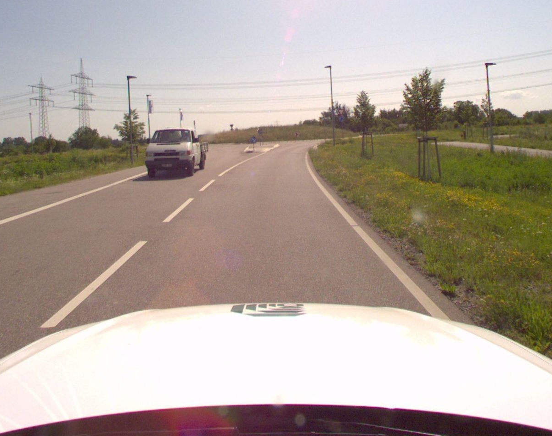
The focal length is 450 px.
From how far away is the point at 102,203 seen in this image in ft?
35.0

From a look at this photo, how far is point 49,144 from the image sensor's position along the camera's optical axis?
223ft

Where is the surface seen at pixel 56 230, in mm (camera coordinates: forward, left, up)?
(7709, 3773, -198)

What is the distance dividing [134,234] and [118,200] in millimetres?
4499

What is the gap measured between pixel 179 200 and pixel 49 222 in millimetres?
3052

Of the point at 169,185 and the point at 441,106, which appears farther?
the point at 441,106

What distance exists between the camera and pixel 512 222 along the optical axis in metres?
7.26

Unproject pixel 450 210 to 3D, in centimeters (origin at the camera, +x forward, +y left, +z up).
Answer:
(794, -301, 16)

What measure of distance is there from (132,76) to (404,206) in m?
21.1

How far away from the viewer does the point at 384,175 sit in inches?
552

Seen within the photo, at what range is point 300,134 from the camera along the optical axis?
58.6 meters

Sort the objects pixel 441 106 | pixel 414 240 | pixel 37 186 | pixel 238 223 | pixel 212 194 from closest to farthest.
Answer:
pixel 414 240 < pixel 238 223 < pixel 212 194 < pixel 441 106 < pixel 37 186

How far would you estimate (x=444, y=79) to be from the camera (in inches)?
601

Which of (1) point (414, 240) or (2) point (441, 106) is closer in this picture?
(1) point (414, 240)

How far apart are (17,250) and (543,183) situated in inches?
569

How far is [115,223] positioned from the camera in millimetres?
8103

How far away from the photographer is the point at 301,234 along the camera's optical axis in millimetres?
6893

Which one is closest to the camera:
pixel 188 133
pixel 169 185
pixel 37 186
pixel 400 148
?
pixel 169 185

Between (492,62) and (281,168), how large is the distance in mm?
14544

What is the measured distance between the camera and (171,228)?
7536 millimetres

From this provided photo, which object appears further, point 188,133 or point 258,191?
point 188,133

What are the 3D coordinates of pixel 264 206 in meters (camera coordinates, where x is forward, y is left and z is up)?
(9.56, 0.24, 0.27)

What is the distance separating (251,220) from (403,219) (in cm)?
257
